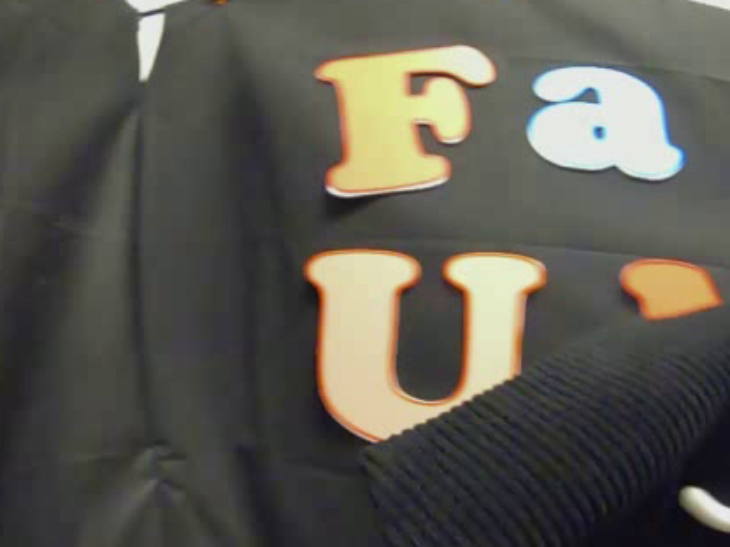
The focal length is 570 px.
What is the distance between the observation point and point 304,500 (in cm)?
78.0

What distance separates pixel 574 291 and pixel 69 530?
31.62 inches

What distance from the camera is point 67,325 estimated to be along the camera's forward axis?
0.732 meters

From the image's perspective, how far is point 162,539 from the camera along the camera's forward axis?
0.715 meters

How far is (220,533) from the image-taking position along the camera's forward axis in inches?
29.62

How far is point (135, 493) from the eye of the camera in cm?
70.9

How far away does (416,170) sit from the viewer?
33.61 inches

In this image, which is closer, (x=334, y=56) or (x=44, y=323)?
(x=44, y=323)

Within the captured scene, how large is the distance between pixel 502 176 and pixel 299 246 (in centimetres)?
33.2

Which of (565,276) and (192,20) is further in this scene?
(192,20)

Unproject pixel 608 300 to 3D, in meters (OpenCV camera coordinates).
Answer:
(0.337, 0.026, 0.731)

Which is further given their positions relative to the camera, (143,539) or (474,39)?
(474,39)

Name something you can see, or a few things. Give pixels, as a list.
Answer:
- black ribbed garment [543,481]

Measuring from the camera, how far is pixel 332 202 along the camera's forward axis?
0.862 metres

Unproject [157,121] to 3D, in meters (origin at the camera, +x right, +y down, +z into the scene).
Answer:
(-0.358, -0.330, 0.937)

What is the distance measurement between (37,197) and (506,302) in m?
0.701

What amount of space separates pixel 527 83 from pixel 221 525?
953mm

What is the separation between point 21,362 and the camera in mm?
653
